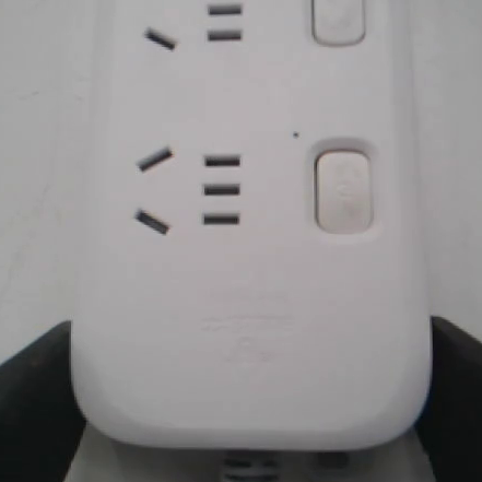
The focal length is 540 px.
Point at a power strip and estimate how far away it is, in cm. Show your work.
Position in the image: (253, 316)
Endpoints: (86, 225), (416, 225)
Size in pixels = 416 − 86 = 330 px
Actual size ≈ 6.8 cm
Distance = focal length × actual size / size in pixels = 540 × 6.8 / 330 = 11.1 cm
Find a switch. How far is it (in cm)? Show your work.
Position in the image: (342, 172)
Endpoints: (344, 151), (344, 233)
Size in pixels = 233 − 151 = 82 px
Actual size ≈ 1.7 cm
Distance = focal length × actual size / size in pixels = 540 × 1.7 / 82 = 11.2 cm
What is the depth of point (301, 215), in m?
0.11
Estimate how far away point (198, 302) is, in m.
0.11
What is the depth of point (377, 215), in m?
0.11
